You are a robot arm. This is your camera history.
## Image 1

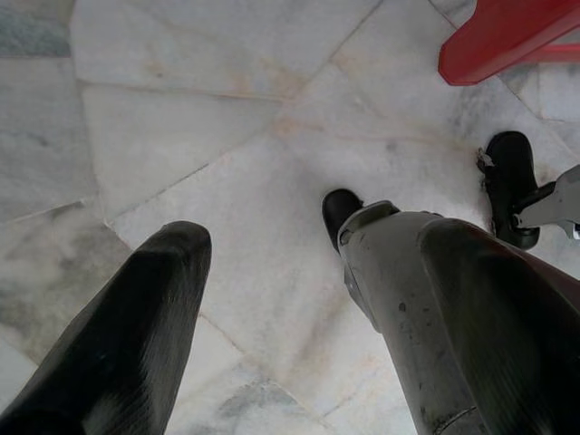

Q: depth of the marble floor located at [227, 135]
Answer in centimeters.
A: 60.3cm
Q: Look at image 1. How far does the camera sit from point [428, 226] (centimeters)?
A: 10.2cm
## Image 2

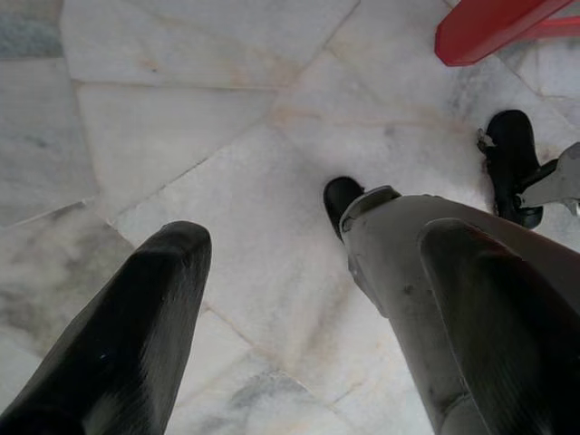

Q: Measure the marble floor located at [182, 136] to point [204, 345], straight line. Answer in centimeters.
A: 36.8cm
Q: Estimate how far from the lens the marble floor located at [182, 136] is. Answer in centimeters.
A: 60.2cm
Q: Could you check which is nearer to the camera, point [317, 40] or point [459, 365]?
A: point [459, 365]
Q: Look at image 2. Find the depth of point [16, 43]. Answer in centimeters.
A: 58.8cm
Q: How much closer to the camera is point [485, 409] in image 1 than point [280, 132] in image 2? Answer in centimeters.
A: 52.5cm
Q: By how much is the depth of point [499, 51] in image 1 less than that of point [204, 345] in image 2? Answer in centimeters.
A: 20.5cm
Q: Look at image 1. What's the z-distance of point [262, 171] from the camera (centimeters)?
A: 61.1cm
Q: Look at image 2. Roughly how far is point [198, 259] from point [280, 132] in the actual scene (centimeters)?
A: 53.2cm
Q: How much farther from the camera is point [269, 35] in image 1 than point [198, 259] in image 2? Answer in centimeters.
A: 49.1cm
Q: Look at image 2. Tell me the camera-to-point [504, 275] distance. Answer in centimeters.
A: 7.1cm
